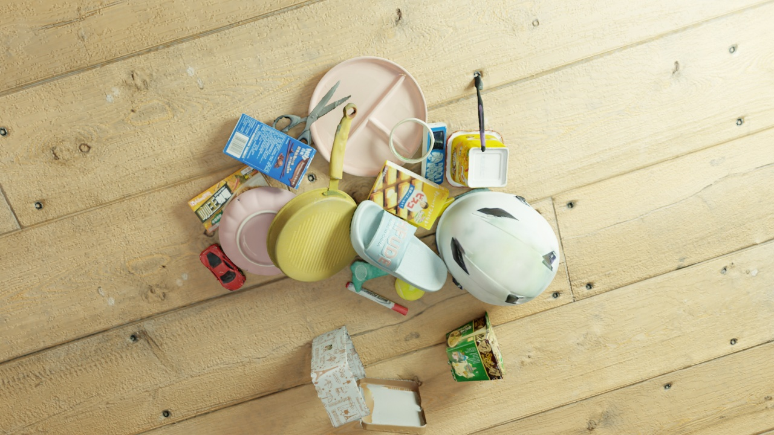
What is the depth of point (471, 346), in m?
1.138
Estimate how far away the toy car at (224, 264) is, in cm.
112.5
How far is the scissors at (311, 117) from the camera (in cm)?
104.6
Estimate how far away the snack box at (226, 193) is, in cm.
109.0
